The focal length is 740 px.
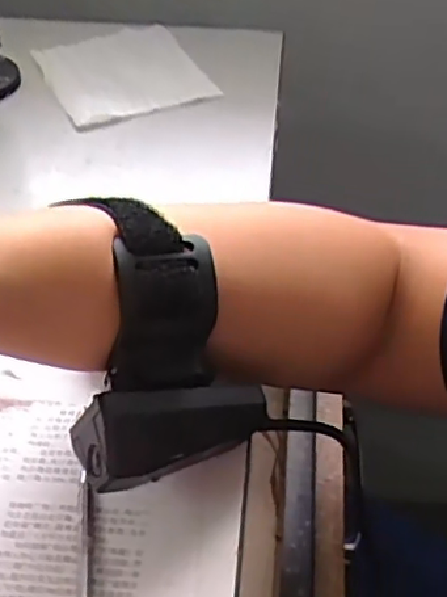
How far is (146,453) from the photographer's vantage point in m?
0.254

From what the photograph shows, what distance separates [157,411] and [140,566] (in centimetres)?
6.0

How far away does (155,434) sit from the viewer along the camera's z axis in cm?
25.6

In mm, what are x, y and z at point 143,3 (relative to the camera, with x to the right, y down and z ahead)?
(-86, -313, 817)

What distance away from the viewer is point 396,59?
0.835 metres

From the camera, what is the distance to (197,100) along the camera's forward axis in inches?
20.64

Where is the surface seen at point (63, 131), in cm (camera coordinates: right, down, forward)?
(-10.6, -10.9, 49.8)

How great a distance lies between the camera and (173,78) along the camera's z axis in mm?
545

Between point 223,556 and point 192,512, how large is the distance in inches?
0.92

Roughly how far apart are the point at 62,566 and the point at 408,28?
23.90 inches

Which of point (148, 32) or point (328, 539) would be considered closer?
point (328, 539)

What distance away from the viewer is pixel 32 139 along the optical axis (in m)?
0.491

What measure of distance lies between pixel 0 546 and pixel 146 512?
0.183 feet

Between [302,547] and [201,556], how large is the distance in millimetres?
139

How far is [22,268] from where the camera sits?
230 mm

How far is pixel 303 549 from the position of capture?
0.392 m

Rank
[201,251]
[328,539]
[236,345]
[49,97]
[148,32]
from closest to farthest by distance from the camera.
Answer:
[201,251] < [236,345] < [328,539] < [49,97] < [148,32]

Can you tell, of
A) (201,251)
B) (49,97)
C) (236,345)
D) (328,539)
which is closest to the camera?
(201,251)

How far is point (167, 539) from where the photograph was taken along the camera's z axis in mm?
275

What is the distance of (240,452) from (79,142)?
0.885ft

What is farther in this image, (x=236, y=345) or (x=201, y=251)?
(x=236, y=345)

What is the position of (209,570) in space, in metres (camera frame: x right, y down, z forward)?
(-0.005, 0.100, 0.266)

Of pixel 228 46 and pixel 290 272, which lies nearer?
pixel 290 272
